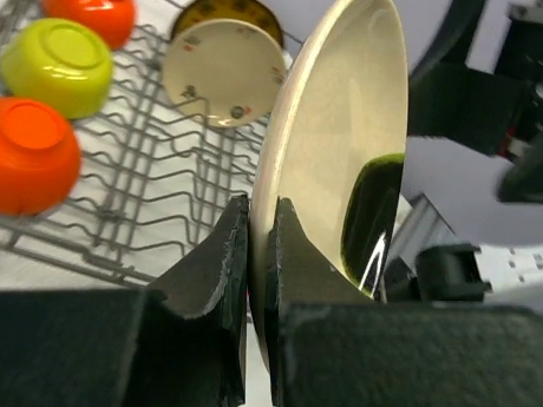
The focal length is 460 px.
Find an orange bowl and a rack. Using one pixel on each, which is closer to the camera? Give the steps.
Orange bowl: pixel (10, 152), depth ≈ 36.3 cm
Rack: pixel (162, 172), depth ≈ 52.1 cm
Compare the depths: 36.3 < 52.1
Closer: orange bowl
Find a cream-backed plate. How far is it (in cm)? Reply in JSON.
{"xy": [224, 70], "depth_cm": 57.4}
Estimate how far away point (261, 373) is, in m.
0.464
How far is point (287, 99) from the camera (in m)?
0.135
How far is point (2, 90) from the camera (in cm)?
44.8
